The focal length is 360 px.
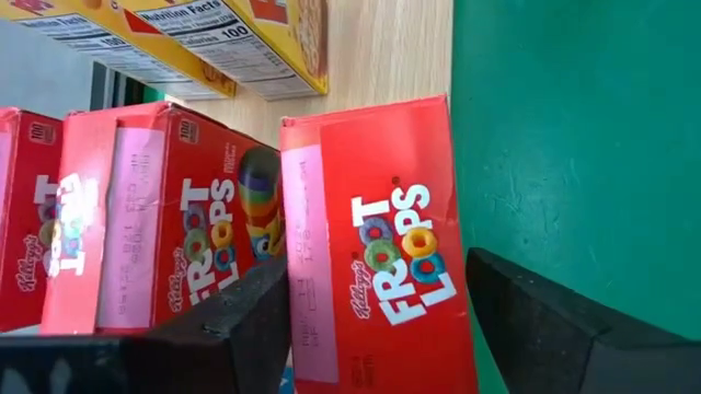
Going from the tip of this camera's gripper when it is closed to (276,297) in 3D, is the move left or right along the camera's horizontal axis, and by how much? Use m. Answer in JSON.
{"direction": "left", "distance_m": 0.028}

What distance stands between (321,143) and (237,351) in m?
0.046

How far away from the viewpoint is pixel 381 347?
76 millimetres

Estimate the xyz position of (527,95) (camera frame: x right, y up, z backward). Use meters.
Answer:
(0.112, 0.068, -0.228)

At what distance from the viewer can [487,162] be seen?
0.231 meters

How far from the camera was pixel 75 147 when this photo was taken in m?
0.099

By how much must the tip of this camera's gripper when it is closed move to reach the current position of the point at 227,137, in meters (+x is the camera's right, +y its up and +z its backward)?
(-0.054, 0.041, -0.014)

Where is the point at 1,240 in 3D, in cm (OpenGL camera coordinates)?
(-11.3, -1.3, -11.3)

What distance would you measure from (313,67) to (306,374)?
16.1 centimetres

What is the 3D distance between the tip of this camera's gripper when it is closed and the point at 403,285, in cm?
3.4

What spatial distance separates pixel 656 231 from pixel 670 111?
0.071m

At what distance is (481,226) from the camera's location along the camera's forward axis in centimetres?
22.9

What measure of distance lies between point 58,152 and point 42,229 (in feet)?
0.090

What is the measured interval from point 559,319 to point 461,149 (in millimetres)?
183

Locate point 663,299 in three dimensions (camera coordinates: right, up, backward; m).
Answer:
(0.177, -0.056, -0.200)

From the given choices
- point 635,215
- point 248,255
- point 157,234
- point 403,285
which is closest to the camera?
point 403,285

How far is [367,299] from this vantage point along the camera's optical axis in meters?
0.077

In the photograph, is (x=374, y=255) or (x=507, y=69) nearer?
(x=374, y=255)

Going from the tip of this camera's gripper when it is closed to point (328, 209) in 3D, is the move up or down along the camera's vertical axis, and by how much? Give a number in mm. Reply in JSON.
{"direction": "up", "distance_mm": 17}

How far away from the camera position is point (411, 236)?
7.6 centimetres

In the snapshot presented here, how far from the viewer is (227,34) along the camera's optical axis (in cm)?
14.3

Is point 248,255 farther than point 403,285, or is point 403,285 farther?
point 248,255

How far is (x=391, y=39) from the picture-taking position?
20.9cm

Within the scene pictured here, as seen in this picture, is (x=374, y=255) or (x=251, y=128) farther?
(x=251, y=128)

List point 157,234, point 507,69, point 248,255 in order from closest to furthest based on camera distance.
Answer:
point 157,234
point 248,255
point 507,69

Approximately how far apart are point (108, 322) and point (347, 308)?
0.066 metres

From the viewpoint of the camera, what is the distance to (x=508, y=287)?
8.2cm
